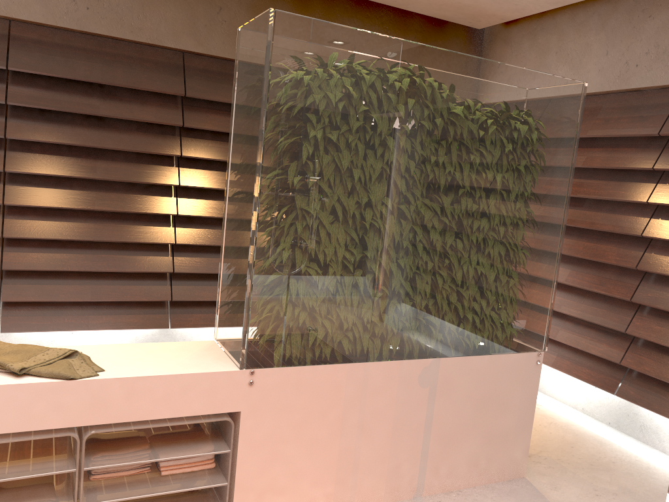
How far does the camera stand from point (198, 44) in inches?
146

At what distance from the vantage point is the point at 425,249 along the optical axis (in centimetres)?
226

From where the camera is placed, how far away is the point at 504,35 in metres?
4.46

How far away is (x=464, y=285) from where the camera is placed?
7.78ft

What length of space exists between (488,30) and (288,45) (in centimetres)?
325

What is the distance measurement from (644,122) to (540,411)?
182 cm

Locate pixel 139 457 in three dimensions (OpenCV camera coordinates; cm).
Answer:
(-65, 68, 192)

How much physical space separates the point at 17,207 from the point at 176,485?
2223mm

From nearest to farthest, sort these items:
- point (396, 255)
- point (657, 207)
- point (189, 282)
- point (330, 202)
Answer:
1. point (330, 202)
2. point (396, 255)
3. point (657, 207)
4. point (189, 282)

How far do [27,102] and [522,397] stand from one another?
10.1 feet

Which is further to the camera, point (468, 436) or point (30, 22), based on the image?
point (30, 22)

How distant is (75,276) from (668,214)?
351 centimetres

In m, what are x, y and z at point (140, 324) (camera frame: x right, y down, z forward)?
(-1.26, 0.48, 3.77)

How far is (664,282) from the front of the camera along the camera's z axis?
127 inches

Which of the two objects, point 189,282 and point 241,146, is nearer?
point 241,146

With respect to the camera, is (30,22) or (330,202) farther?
(30,22)

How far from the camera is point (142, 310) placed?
12.5ft

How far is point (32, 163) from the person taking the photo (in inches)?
132

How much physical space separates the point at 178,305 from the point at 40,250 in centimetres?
92

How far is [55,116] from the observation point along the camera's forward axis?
11.3 ft

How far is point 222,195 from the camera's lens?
3.94 metres

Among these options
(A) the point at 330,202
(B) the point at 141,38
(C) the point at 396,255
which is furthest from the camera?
(B) the point at 141,38

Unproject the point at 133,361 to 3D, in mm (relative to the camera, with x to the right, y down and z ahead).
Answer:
(-687, 377, 1982)
